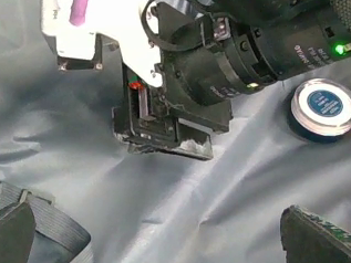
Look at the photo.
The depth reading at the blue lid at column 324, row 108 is 432 mm.
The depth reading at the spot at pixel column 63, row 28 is 222 mm.
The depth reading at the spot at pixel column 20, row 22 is 385 mm.
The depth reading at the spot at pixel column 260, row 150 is 426 mm.
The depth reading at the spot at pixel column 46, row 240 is 335 mm.
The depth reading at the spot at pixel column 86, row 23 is 223 mm.
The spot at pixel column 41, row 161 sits 350 mm from the camera.
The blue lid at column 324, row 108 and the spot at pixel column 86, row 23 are 285 mm apart.
